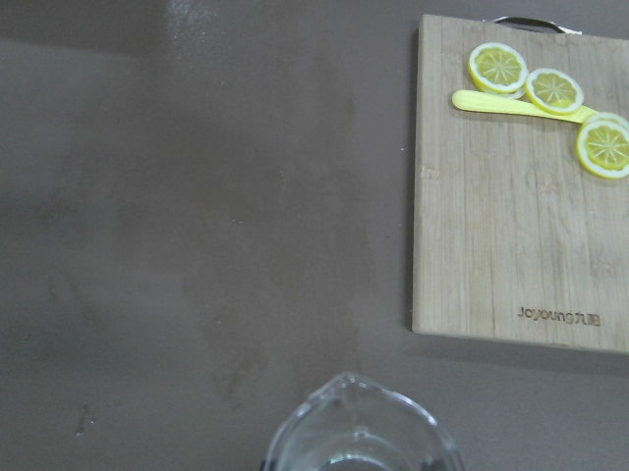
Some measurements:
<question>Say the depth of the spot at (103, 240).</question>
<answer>39.1 centimeters</answer>
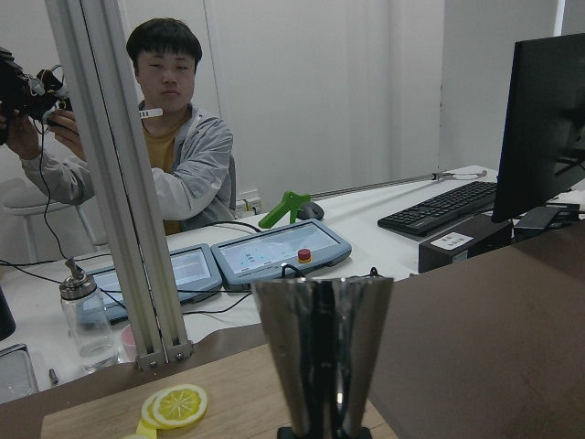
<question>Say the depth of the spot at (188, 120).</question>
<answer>129.1 centimeters</answer>
